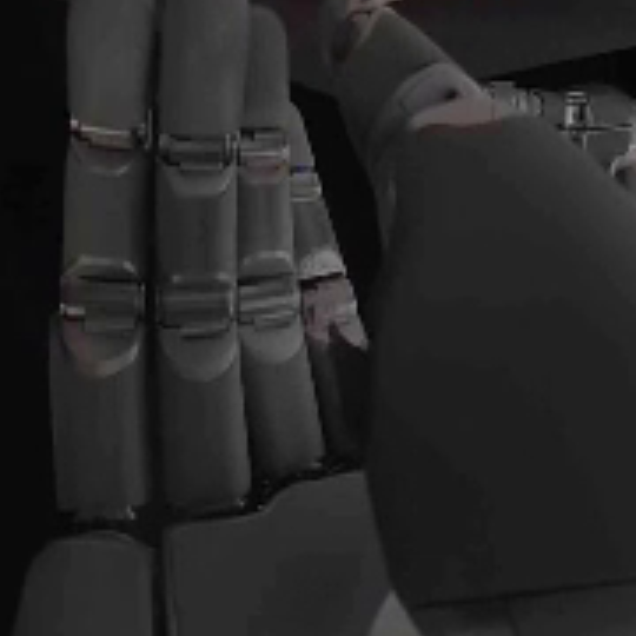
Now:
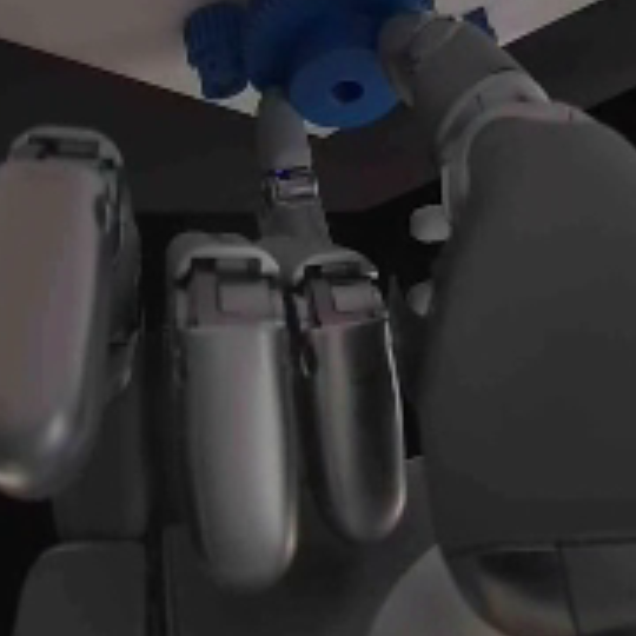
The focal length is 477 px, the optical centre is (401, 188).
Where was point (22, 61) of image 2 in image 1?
out of view
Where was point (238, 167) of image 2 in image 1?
[291, 18]
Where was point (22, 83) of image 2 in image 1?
out of view
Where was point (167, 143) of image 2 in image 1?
out of view
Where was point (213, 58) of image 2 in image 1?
out of view
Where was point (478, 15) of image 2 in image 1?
out of view
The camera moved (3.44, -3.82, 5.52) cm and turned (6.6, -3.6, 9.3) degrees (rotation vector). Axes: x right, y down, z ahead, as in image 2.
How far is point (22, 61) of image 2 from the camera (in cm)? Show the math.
Match in image 1: out of view, so can't triangulate
Depth by eye ≈ 11.8 cm
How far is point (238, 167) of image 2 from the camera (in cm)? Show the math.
Match in image 1: (291, 18)
Lens distortion: too large to triangulate
Depth by eye ≈ 30.0 cm
